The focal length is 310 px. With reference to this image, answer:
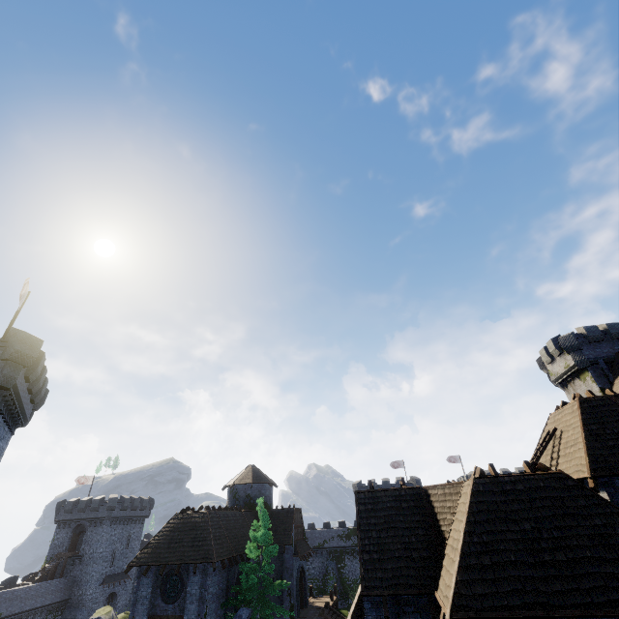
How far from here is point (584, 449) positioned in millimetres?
12141

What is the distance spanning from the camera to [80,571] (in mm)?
48156

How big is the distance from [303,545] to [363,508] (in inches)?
1105

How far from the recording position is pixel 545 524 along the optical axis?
945cm

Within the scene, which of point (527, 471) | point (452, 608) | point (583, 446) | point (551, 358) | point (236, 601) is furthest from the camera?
point (551, 358)

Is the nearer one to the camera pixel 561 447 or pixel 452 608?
pixel 452 608

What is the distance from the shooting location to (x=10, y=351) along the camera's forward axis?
1797cm

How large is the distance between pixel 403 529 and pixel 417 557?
1038mm

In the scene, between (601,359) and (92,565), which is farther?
(92,565)

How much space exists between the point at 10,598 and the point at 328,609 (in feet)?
135

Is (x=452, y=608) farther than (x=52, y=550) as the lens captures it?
No

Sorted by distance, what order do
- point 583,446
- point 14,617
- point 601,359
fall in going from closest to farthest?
point 583,446
point 601,359
point 14,617

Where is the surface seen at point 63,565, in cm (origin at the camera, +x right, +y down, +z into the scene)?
(-3768, 3916, 4738)

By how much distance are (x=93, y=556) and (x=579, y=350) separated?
241 feet

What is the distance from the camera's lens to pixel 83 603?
45812 millimetres

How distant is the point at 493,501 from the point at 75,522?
6852cm

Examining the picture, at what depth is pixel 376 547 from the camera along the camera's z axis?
12039mm

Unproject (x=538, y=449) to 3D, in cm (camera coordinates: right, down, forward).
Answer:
(1124, 687, 1520)

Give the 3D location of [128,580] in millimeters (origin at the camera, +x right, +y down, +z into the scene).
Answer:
(-31219, 46704, 53281)

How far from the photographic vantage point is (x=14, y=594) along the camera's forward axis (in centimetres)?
3984

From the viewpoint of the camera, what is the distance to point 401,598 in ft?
36.0

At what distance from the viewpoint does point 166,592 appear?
74.6ft

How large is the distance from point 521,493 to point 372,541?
5.82m
